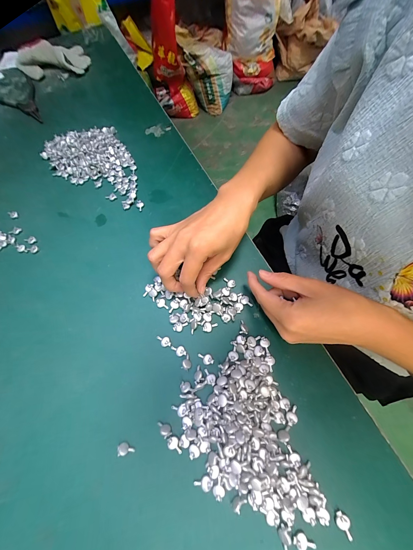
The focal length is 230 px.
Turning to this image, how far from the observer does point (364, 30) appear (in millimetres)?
169

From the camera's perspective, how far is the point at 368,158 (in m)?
0.183

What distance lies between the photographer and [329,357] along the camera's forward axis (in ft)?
0.821

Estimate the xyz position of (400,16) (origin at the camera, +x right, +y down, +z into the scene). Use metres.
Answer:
(0.139, -0.185, 0.163)

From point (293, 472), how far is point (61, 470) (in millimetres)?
216

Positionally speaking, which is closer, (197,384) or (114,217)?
(197,384)

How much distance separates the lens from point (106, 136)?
1.337 feet

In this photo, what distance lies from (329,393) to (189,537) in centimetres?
17.9

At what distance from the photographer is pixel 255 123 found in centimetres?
154.0

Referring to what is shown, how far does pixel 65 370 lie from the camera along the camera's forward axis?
0.254 metres

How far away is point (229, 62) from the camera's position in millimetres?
1482

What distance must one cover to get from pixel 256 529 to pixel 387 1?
1.354 feet

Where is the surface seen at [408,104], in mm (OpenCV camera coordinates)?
(140, -118, 157)

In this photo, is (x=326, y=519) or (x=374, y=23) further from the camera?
(x=326, y=519)

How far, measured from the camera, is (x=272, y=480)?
19.8cm

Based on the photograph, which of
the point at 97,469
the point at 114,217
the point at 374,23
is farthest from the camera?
the point at 114,217

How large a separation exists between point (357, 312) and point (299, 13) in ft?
6.814

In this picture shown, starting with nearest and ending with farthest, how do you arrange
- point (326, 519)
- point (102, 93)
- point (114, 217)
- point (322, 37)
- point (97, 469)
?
point (326, 519), point (97, 469), point (114, 217), point (102, 93), point (322, 37)

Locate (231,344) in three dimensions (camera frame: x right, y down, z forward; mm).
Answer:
(28, 78, 255)

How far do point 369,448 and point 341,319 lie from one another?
13.3 centimetres

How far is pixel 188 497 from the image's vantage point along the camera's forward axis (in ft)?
0.665

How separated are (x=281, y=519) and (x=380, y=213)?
26.9cm

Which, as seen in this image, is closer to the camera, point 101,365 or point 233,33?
point 101,365
